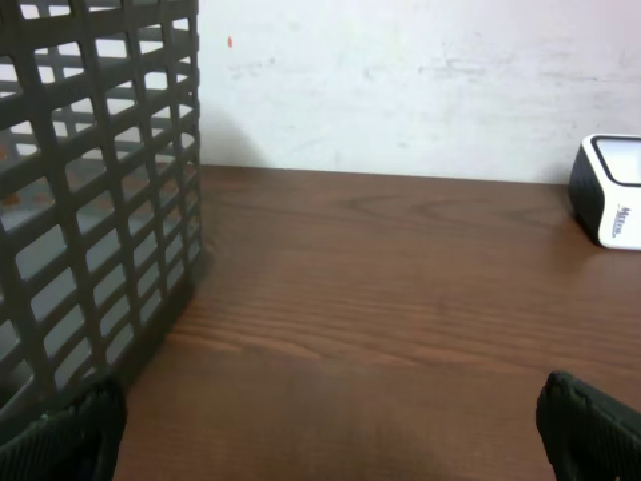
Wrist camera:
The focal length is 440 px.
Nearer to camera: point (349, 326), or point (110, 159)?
Point (110, 159)
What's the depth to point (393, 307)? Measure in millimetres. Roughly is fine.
374 millimetres
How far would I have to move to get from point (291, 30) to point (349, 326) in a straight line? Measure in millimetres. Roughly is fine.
382 millimetres
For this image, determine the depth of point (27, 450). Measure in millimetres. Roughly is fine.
69 millimetres
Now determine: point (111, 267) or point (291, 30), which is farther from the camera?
Point (291, 30)
